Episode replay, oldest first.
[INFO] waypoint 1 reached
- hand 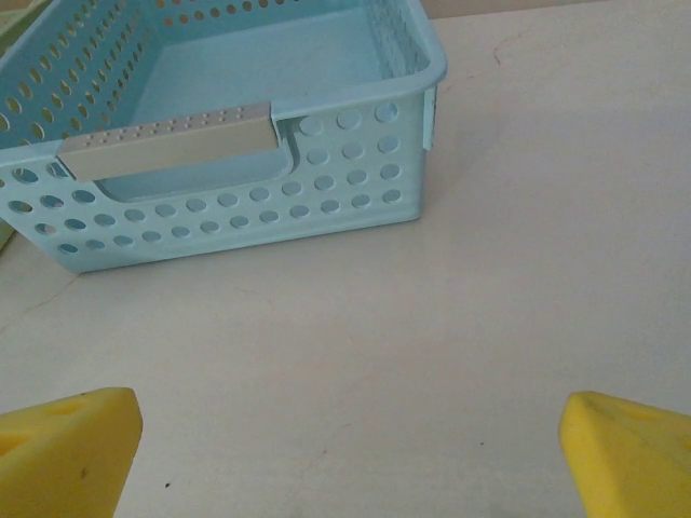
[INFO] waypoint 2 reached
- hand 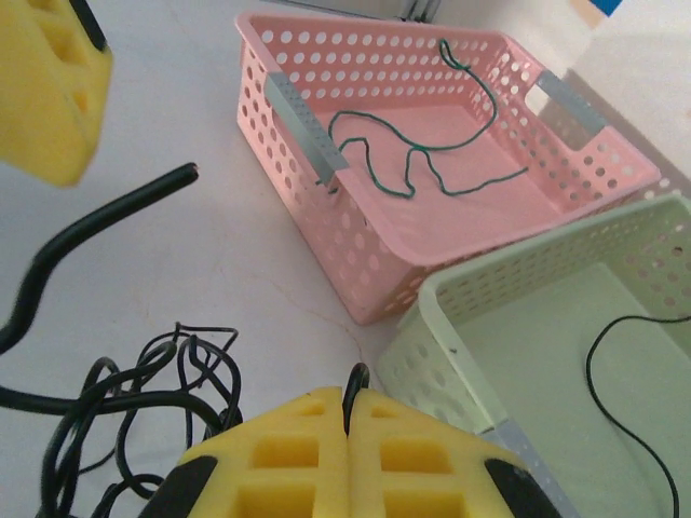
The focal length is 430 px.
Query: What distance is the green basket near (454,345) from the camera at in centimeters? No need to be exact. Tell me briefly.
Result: 17 centimetres, roughly.
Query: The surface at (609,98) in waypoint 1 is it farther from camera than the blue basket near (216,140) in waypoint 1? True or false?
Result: true
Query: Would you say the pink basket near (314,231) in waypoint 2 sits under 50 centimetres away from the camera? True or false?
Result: true
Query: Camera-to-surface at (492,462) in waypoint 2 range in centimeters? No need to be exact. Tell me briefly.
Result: Roughly 6 centimetres.
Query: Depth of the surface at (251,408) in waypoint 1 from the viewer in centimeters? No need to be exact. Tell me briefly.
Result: 17 centimetres.
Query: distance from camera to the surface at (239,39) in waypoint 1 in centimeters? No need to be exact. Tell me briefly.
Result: Approximately 37 centimetres.
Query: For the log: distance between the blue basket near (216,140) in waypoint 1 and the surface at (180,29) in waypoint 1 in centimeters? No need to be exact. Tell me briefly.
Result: approx 30 centimetres
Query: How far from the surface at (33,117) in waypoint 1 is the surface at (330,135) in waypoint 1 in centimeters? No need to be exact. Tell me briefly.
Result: Best guess: 18 centimetres.
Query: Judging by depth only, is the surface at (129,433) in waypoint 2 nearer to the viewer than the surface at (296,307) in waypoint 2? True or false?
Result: true
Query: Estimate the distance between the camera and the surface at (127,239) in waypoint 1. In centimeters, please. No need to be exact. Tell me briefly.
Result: Roughly 21 centimetres from the viewpoint.
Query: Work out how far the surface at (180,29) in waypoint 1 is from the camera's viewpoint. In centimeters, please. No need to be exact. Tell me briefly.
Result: It's about 38 centimetres away.
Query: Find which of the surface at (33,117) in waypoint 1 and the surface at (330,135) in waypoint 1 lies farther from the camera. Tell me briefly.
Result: That's the surface at (33,117) in waypoint 1.
